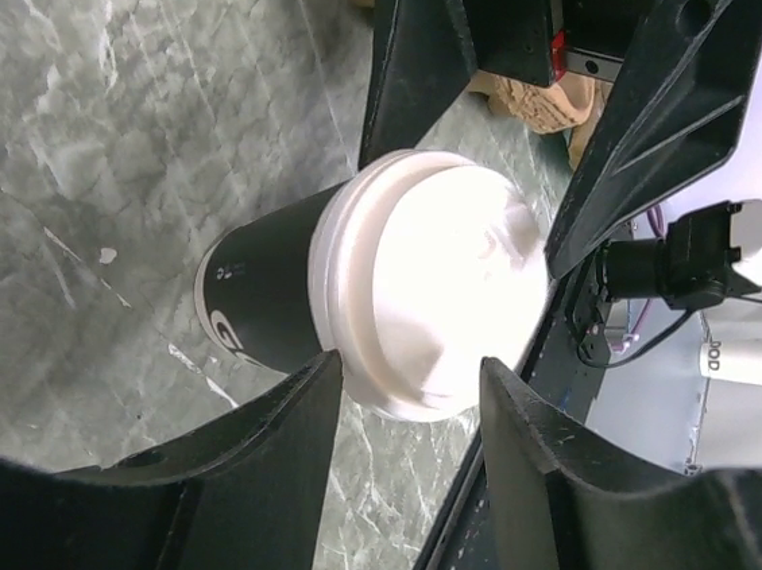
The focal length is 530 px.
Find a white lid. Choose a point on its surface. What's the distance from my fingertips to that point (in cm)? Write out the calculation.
Where the fingertips would meet: pixel (408, 366), depth ≈ 14.9 cm
White lid: pixel (436, 283), depth ≈ 16.2 cm
Ahead = object depth - fingertip depth = 16.2 - 14.9 = 1.3 cm
Right of the fingertips ≈ 0.8 cm
Down from the fingertips ≈ -2.4 cm
Total distance = √(ahead² + right² + down²) = √(1.3² + 0.8² + (-2.4)²) = 2.8 cm
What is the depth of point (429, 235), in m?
0.160
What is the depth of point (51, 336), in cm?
18.6
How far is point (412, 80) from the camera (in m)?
0.207
